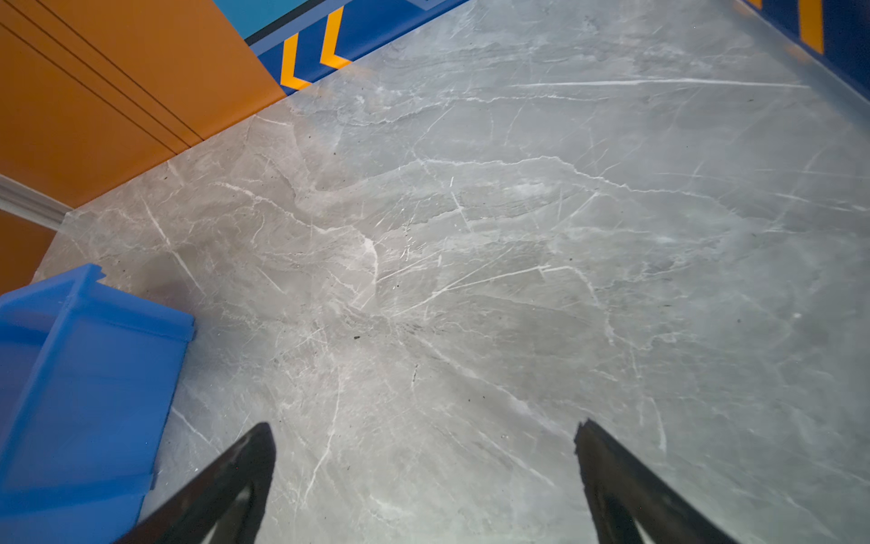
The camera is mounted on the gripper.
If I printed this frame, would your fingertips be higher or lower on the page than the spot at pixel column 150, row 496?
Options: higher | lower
higher
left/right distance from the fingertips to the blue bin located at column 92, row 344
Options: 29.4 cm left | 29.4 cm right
29.4 cm left
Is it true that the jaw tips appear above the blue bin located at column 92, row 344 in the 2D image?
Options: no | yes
no
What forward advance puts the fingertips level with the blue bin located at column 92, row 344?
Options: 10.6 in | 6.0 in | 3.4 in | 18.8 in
6.0 in
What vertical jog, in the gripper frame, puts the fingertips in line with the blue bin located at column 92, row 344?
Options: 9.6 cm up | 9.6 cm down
9.6 cm down
